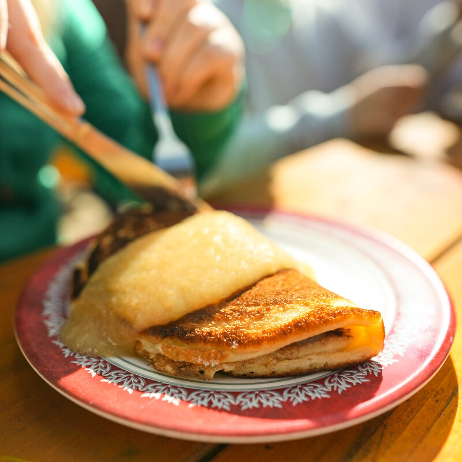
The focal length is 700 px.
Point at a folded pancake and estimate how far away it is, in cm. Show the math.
Position in the image: (211, 303)
Edge pixels: (75, 278), (382, 333)
Size in pixels = sqrt((382 - 75)**2 + (333 - 278)**2) = 312 px
Real size ~ 16.5 cm
Distance from the camera = focal length * real size / size in pixels = 700 * 16.5 / 312 = 37.0 cm
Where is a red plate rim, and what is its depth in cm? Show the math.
Position in the image: (212, 415)
Edge pixels: (35, 370), (447, 353)
Size in pixels = sqrt((447 - 35)**2 + (370 - 353)**2) = 412 px
Real size ~ 18.8 cm
Distance from the camera = focal length * real size / size in pixels = 700 * 18.8 / 412 = 31.9 cm
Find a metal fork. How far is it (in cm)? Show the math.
Position in the image: (170, 139)
Edge pixels: (146, 64), (188, 198)
Size in pixels = sqrt((188 - 146)**2 + (198 - 64)**2) = 140 px
Real size ~ 10.9 cm
Distance from the camera = focal length * real size / size in pixels = 700 * 10.9 / 140 = 54.5 cm
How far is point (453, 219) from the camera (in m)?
0.560
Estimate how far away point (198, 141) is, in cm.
66.3
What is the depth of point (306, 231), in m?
0.500
